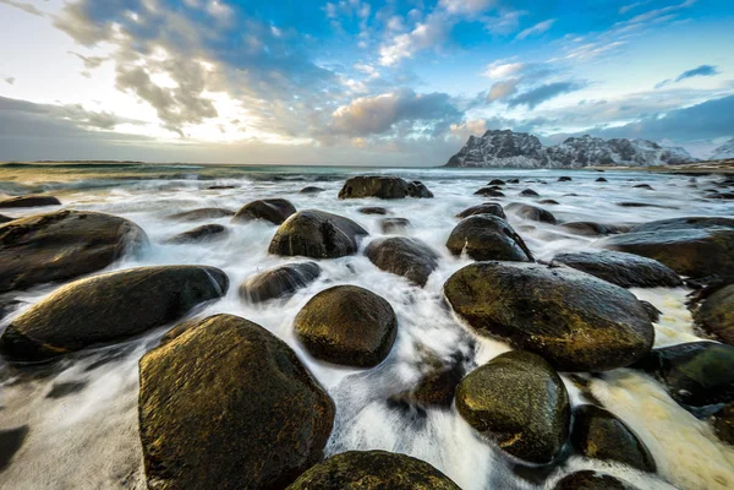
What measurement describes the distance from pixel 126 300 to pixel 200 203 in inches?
332

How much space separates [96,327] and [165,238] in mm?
3419

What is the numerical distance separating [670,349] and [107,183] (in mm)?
24227

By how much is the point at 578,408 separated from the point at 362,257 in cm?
338

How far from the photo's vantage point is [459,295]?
3.25 m

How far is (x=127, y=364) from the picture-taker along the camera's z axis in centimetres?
253

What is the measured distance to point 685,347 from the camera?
89.3 inches

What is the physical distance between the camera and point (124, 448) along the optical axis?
70.6 inches

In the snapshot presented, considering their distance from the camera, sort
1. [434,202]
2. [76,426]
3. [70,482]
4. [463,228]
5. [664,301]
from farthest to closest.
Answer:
[434,202]
[463,228]
[664,301]
[76,426]
[70,482]

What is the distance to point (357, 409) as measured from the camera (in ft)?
6.99

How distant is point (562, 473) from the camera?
1685 mm

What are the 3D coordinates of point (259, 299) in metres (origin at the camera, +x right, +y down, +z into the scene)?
(-1.31, 0.67, 3.48)

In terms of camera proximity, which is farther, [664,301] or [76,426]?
[664,301]

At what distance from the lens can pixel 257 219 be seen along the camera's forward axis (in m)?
6.65

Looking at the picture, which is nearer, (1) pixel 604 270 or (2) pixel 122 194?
(1) pixel 604 270

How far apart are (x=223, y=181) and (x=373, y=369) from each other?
2049cm

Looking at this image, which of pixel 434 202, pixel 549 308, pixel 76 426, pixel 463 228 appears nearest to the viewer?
pixel 76 426

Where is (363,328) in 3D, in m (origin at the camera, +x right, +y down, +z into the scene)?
(-0.03, 0.77, 2.60)

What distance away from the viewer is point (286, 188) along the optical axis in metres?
16.4

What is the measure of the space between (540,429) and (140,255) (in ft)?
18.1

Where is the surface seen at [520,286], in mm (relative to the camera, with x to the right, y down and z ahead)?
(1537, 410, 2844)

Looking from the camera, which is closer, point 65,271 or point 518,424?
point 518,424

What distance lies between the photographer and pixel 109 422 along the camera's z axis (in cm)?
200
